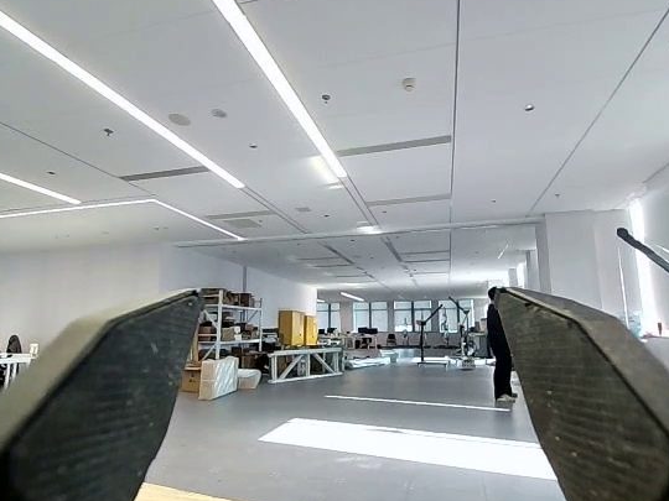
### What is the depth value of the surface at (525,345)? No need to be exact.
3 inches

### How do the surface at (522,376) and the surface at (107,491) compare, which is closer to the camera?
The surface at (107,491)

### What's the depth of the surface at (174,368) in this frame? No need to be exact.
3 inches

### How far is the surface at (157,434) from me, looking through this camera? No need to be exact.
3 inches

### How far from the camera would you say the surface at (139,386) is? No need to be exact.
3 inches

